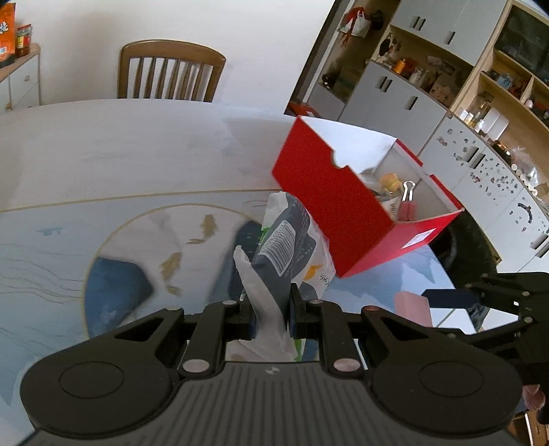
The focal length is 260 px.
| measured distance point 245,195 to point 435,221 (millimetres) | 269 |
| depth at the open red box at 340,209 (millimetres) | 295 |
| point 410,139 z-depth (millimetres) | 1819 |
